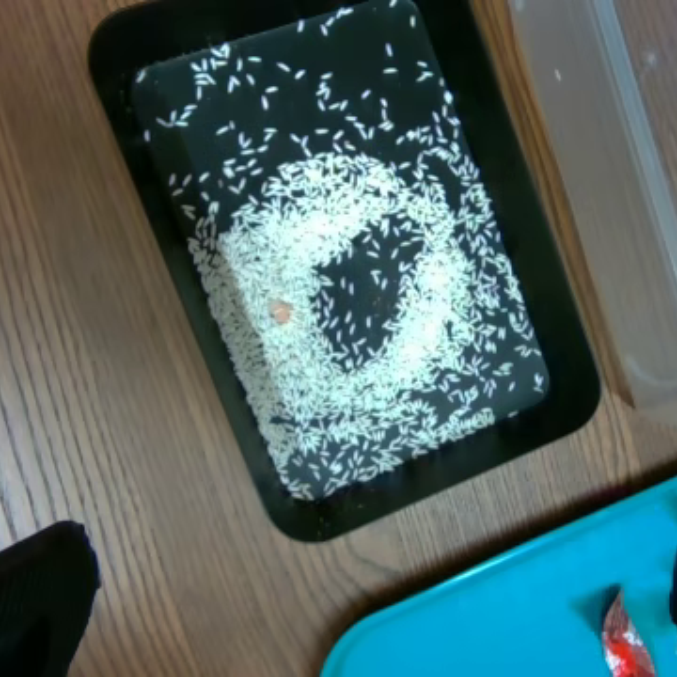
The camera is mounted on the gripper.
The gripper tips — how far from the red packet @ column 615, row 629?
Roughly 13.0 in.
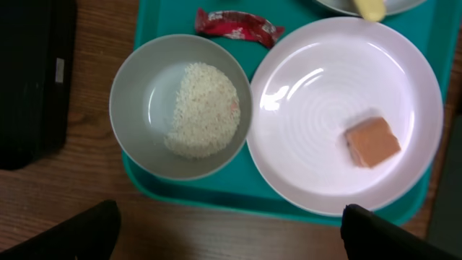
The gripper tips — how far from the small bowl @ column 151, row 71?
Roughly 6.7 in.
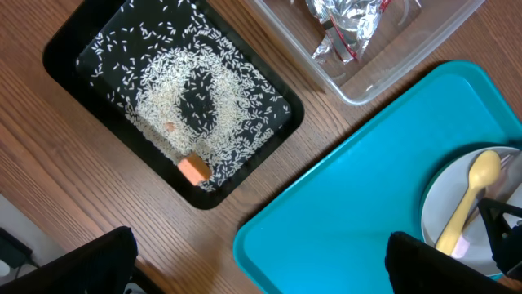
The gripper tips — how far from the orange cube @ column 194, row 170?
Roughly 9.5 in.
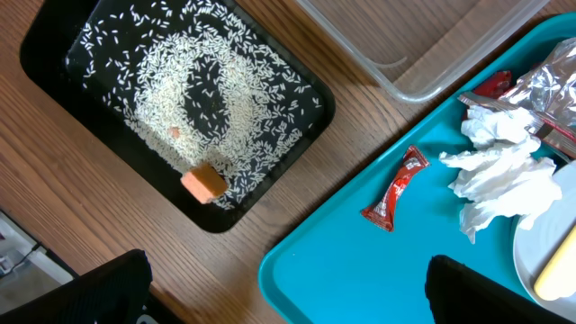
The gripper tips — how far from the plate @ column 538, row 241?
Roughly 12.6 in.
